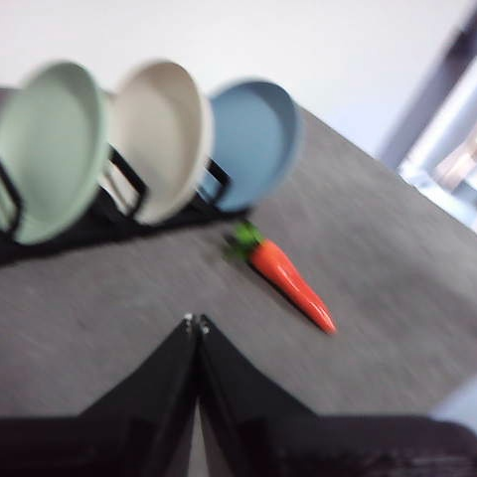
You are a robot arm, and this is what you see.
Input: How big is the gap between the gripper tips and the green plate at pixel (48, 131)?
Output: ~43.5 cm
